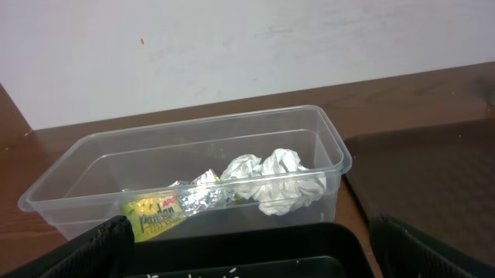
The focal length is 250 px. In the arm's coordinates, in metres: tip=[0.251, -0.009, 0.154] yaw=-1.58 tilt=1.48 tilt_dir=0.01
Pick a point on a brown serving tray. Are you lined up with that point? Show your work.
Brown serving tray: at (420, 177)
Spot straight below the gripper: below the image
Gap right in the image ~ 0.203 m
Gap up in the image ~ 0.185 m
Image right, in the arm's axes = (cos(yaw), sin(yaw)) = (cos(-1.58), sin(-1.58)) = (-0.009, -1.000)
Image up, in the arm's axes = (-sin(yaw), cos(yaw)) = (1.000, -0.009)
Move = gap right * image right + gap up * image up = 0.203 * (-0.009, -1.000) + 0.185 * (1.000, -0.009) = (0.183, -0.205) m
New position = tip + move = (0.251, -0.009) + (0.183, -0.205) = (0.434, -0.214) m
Length of the move = sqrt(0.183**2 + (-0.205)**2) = 0.275 m
Lined up (within 0.02 m)? 0.275 >= 0.02, so no
